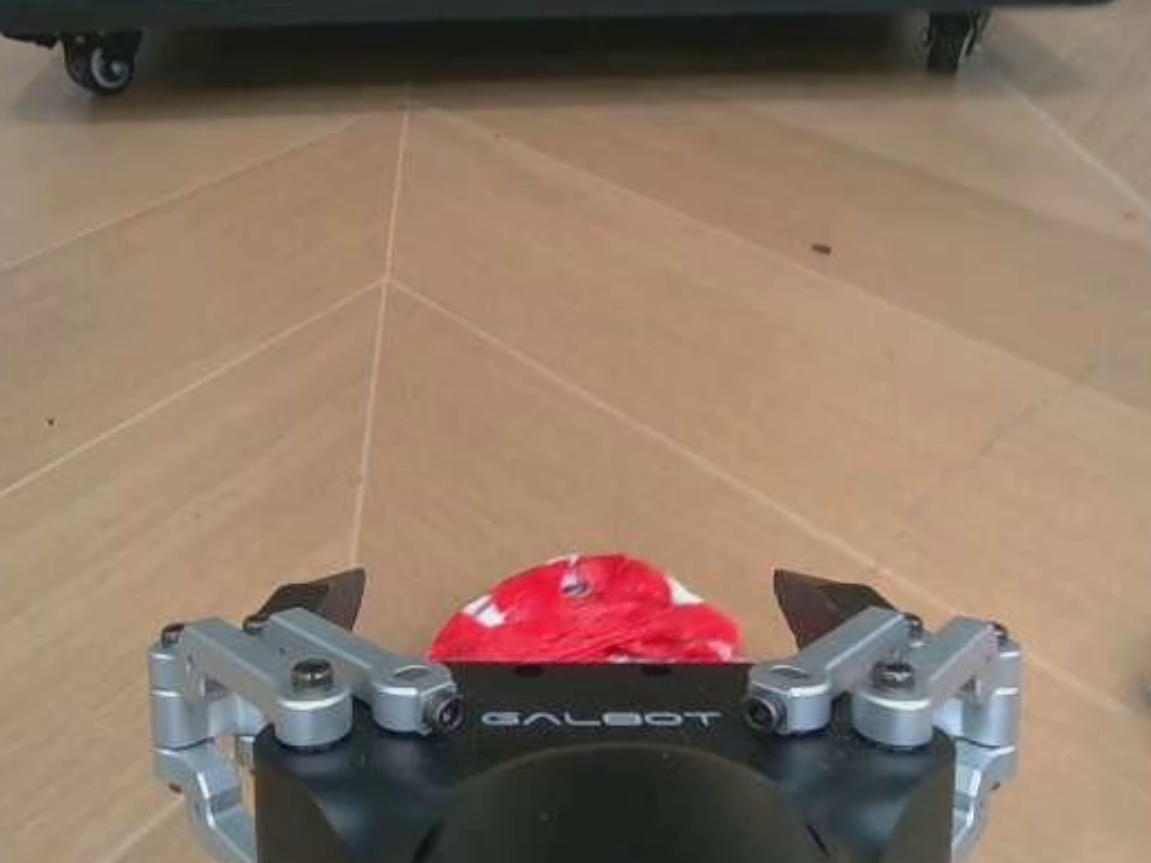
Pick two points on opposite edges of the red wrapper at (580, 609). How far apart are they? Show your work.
Actual span ~ 7.4 cm
Edges: (457, 610), (719, 608)
Span in the image = sqrt((719 - 457)**2 + (610 - 608)**2) = 262 px
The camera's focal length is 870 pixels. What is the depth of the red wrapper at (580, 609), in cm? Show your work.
Depth = focal length * actual span / span in the image = 870 * 7.4 / 262 = 24.6 cm
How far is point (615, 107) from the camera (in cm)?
55.2
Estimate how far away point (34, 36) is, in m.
0.496
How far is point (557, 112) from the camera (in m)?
0.545
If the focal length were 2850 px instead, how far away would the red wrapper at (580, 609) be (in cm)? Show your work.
Depth = focal length * actual span / span in the image = 2850 * 7.4 / 262 = 80.5 cm
